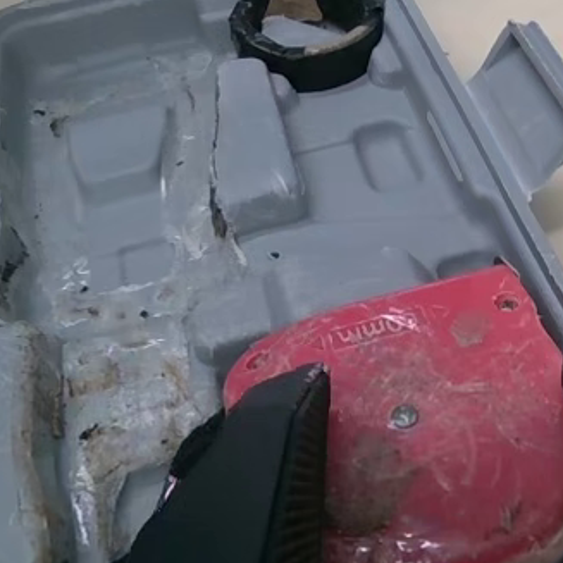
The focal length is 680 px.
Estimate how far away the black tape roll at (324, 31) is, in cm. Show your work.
Physical span ≈ 4.3 cm
Edge pixels: (237, 49), (383, 20)
Apparent span = sqrt((383 - 237)^2 + (49 - 20)^2) = 149 px
Depth = focal length * physical span / apparent span = 680 * 4.3 / 149 = 19.6 cm
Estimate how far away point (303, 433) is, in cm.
8.9
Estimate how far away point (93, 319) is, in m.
0.152
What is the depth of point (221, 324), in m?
0.140
